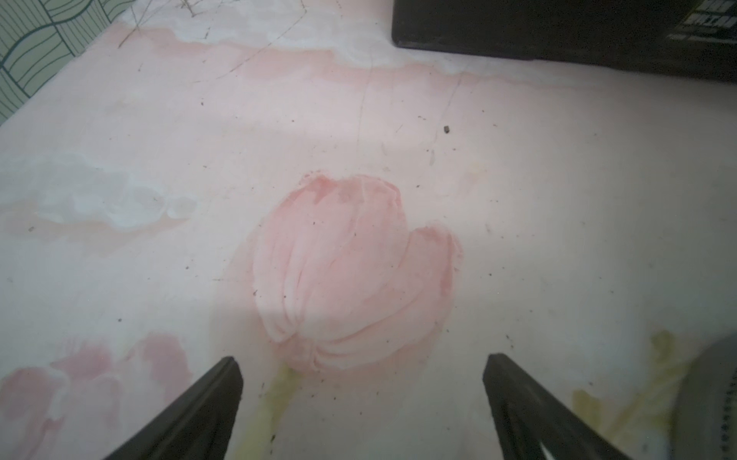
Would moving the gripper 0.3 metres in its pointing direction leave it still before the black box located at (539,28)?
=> nope
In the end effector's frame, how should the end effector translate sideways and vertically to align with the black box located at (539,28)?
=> 5.5 inches right; 5.0 inches up
